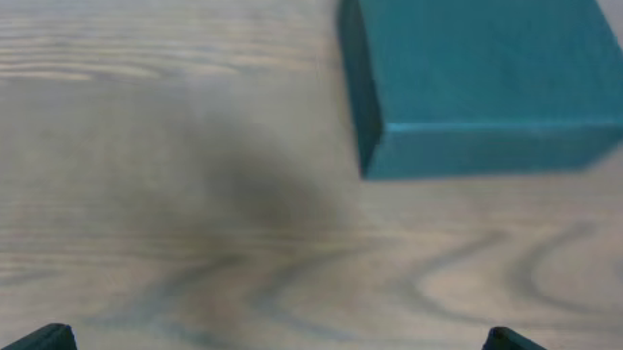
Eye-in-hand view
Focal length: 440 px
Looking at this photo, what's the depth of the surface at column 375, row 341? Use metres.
0.319
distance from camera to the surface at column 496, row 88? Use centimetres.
33.2
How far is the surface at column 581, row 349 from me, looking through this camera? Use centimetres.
33.8
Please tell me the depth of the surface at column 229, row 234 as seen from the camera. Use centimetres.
34.1
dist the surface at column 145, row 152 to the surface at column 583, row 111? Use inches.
13.3
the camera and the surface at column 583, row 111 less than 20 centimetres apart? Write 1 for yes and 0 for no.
0
